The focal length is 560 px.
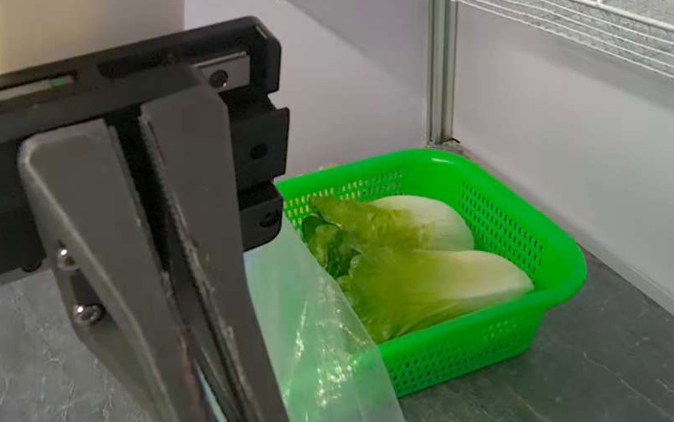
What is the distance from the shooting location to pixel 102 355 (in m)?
0.14

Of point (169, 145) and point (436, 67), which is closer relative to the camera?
point (169, 145)

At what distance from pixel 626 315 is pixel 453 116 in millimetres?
415

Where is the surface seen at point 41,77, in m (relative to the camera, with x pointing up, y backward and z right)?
(0.030, -0.126, -0.073)

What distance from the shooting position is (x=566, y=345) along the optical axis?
0.58 meters

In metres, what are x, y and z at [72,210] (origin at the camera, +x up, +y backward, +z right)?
(0.000, -0.110, -0.055)

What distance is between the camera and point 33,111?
117mm

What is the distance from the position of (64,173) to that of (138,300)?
0.097 feet

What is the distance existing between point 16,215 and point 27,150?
2.0cm

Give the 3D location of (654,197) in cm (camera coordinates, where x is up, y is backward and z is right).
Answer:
(1.7, -63.5, 31.9)

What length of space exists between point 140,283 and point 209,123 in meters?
0.04

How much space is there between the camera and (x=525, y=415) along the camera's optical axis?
20.41 inches

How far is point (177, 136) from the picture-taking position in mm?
125

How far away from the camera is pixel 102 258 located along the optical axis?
4.31 inches

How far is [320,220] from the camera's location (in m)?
0.59

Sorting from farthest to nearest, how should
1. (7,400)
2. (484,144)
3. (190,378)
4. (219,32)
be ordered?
(484,144)
(7,400)
(219,32)
(190,378)

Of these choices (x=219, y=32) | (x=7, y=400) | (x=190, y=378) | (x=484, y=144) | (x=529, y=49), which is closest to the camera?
(x=190, y=378)

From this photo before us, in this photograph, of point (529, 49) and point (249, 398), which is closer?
point (249, 398)

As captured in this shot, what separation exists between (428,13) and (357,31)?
0.12 meters

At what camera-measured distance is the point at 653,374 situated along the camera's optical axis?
0.55 metres

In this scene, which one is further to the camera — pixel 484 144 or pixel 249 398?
pixel 484 144

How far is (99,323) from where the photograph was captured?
0.441 ft

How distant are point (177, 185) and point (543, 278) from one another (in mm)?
495
